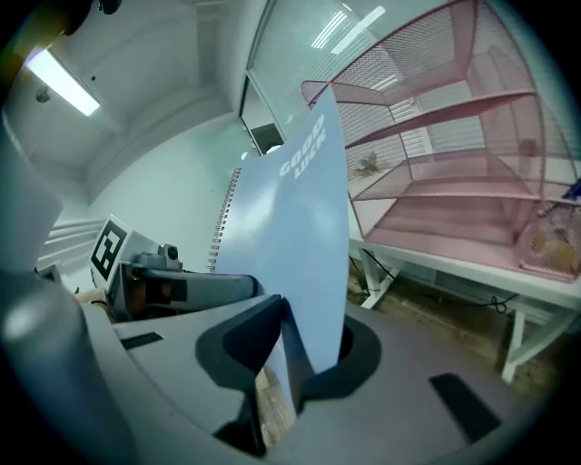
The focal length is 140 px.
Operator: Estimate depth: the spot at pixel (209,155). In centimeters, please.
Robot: ~167 cm.
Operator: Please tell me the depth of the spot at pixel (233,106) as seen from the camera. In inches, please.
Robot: ~65 in.
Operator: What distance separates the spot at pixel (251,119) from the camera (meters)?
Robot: ~1.96 m.
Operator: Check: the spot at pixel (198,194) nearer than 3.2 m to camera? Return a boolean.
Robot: True
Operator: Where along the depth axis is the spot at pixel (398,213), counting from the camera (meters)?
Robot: ~0.24 m.
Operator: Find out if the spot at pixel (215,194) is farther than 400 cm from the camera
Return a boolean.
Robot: False
